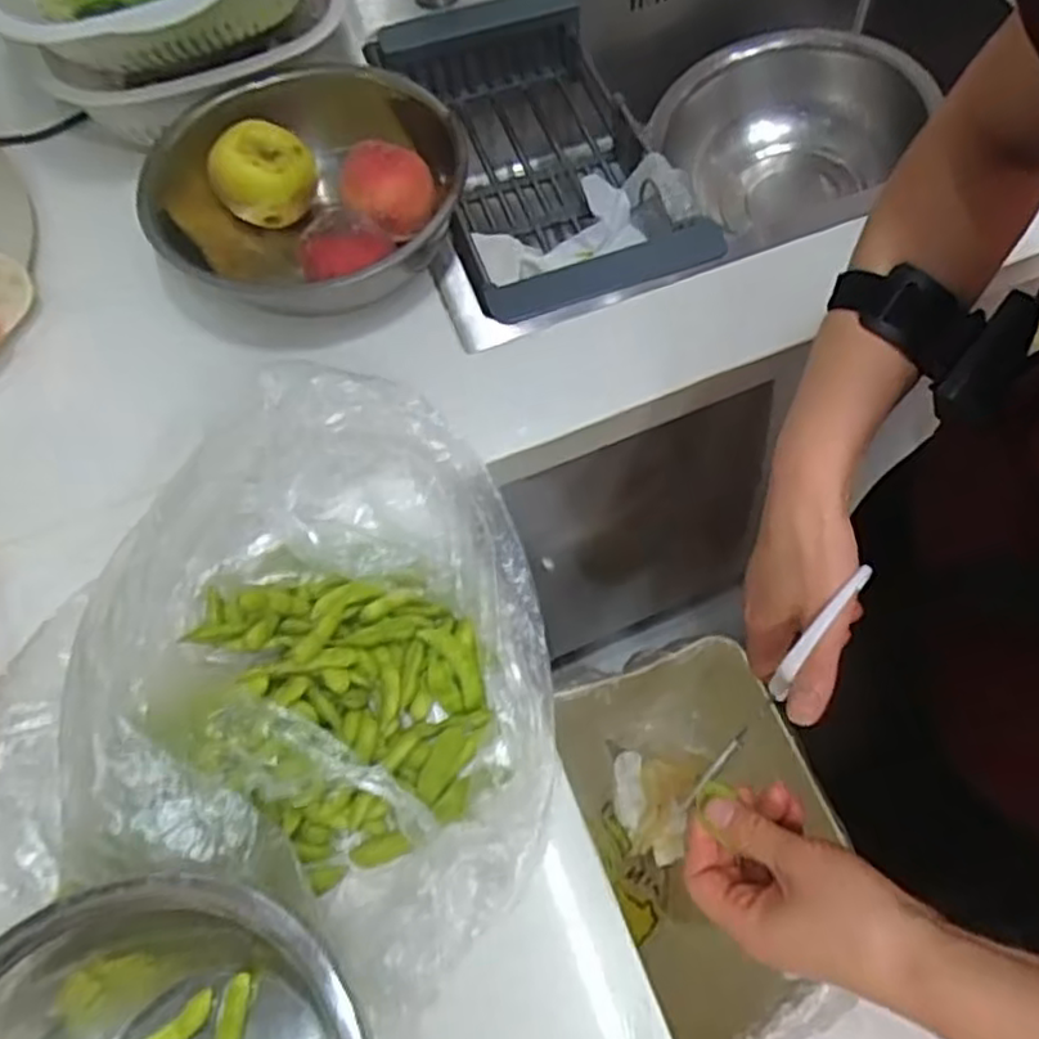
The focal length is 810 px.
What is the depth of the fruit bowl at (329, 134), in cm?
60.6
